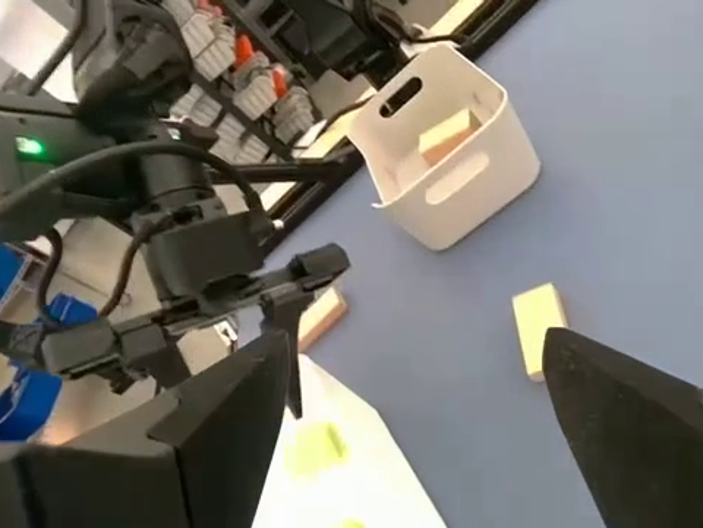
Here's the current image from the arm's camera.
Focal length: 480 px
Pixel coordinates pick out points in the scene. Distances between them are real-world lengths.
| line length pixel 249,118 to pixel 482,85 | 2.335 metres |
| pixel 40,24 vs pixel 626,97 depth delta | 3.876 metres |
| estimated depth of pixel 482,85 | 0.408 metres |
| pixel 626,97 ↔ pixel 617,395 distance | 0.379 metres |
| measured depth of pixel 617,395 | 0.077 metres |
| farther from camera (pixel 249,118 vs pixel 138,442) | pixel 249,118 |
